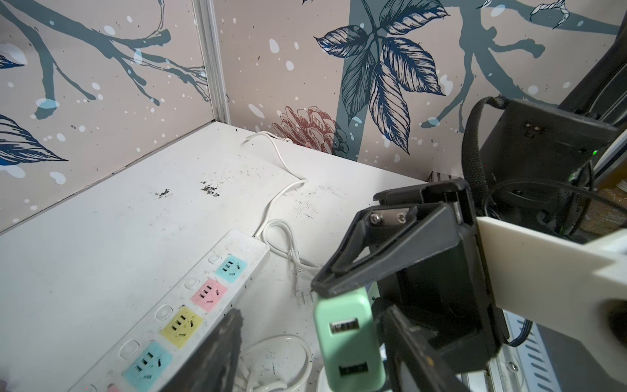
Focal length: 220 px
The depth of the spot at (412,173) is 26 inches.
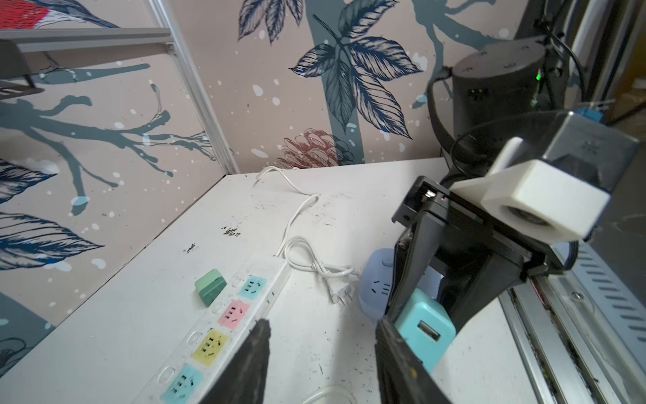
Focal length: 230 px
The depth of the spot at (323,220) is 19 inches.
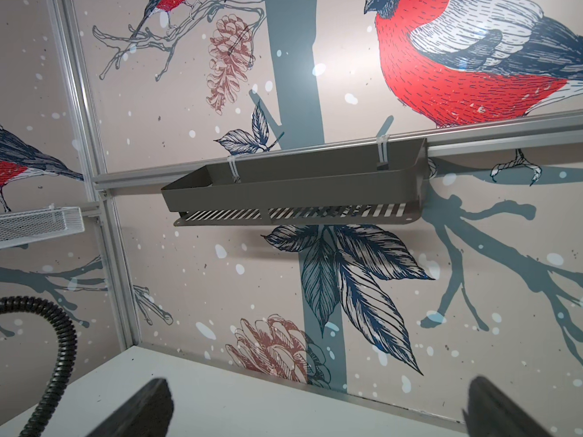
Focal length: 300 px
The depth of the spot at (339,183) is 13 inches.
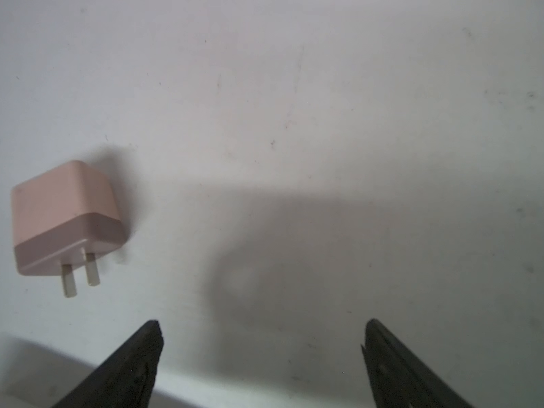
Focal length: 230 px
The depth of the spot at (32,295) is 5 inches.
